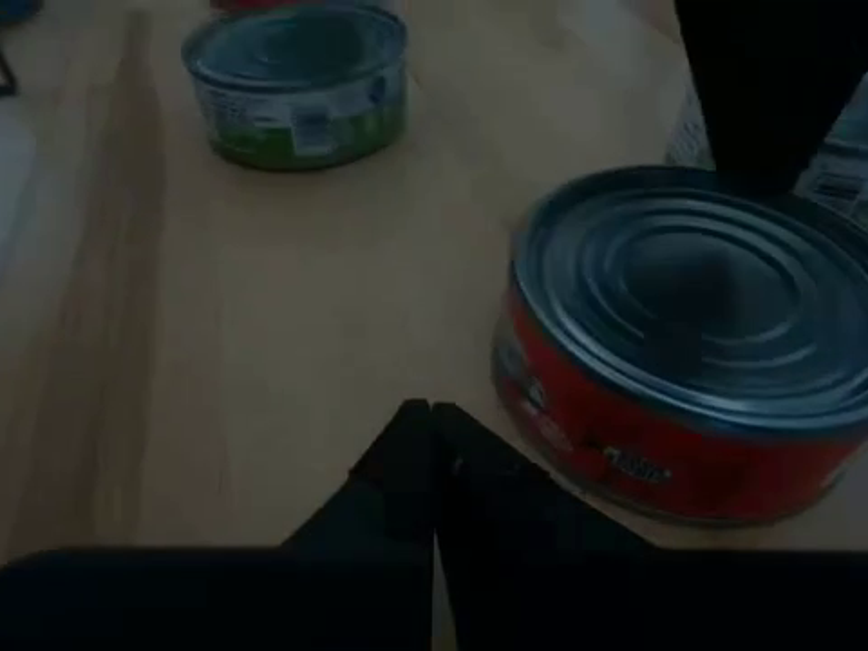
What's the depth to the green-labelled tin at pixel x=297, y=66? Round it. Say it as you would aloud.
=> Twenty centimetres
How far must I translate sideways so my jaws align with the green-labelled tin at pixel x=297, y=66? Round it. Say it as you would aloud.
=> Left: four centimetres
